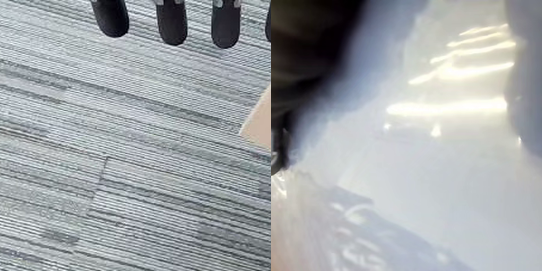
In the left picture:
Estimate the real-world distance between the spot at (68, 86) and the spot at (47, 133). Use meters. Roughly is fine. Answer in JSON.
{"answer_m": 0.08}
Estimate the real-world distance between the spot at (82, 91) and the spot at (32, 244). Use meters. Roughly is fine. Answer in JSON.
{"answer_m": 0.22}
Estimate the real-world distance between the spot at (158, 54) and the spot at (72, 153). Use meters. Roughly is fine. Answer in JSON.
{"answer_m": 0.20}
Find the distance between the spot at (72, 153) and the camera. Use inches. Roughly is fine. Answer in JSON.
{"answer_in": 22}
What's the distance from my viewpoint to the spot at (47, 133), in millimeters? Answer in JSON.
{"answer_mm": 566}
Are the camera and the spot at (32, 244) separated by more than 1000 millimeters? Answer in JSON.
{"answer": false}
